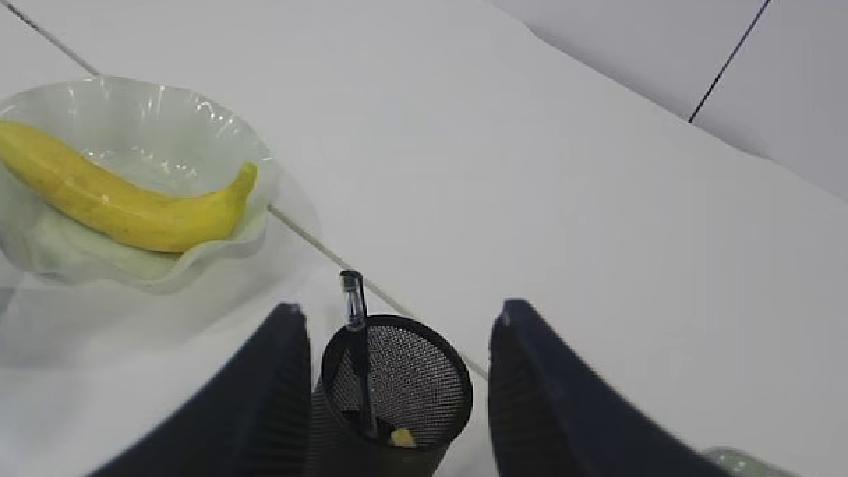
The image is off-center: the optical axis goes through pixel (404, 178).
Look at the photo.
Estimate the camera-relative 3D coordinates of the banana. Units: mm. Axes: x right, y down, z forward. (-187, 29, 493)
